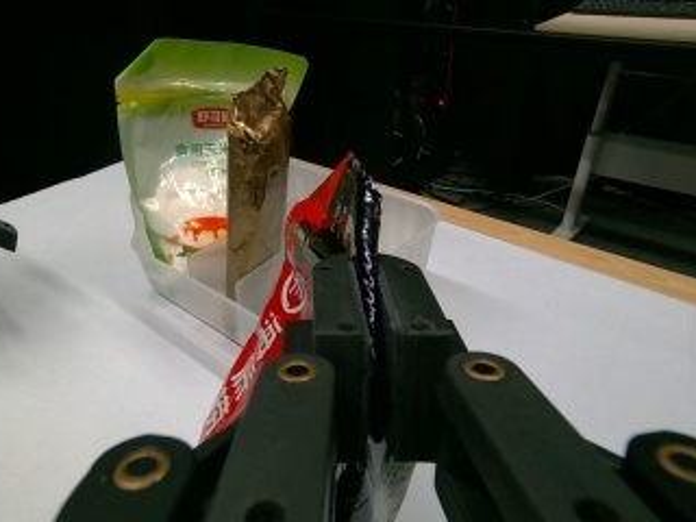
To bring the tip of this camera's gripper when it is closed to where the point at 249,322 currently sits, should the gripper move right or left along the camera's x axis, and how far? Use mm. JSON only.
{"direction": "left", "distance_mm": 71}

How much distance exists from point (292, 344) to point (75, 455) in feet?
0.894

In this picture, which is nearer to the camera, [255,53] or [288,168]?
[288,168]

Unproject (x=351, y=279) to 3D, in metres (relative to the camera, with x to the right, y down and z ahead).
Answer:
(0.001, 0.004, 0.095)

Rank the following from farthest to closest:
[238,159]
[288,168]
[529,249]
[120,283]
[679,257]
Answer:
1. [679,257]
2. [529,249]
3. [120,283]
4. [288,168]
5. [238,159]

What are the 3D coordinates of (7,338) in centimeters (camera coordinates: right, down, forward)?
(-27.5, 6.3, 36.5)

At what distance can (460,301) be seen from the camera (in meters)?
0.409

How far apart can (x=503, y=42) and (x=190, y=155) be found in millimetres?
932

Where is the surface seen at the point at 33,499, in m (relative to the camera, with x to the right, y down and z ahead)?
(-0.180, 0.137, 0.260)

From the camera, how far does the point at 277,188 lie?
1.036 ft

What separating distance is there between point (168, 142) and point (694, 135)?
6.218ft

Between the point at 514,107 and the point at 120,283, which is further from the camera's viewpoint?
the point at 514,107

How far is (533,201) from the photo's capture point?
196.5 centimetres

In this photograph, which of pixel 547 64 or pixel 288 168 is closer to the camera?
pixel 288 168

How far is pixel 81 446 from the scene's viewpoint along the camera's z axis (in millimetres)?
288

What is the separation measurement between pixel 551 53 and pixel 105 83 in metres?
1.123

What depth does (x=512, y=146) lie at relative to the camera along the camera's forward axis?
1.762m

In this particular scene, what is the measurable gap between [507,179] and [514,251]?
1491 millimetres

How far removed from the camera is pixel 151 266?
0.384 m

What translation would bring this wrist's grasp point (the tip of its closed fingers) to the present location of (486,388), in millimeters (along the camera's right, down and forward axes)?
(16, 11, -46)

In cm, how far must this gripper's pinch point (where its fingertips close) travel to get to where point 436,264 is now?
35.1

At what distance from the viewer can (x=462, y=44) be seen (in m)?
1.142

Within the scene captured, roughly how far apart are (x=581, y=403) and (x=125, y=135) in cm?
38.5

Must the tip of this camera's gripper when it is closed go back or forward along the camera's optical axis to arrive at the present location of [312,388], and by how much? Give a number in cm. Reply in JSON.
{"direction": "back", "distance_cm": 4.7}

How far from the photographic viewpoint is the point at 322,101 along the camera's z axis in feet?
5.963

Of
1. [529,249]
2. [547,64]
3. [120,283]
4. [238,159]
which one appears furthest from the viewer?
[547,64]

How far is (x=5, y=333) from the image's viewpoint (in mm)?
370
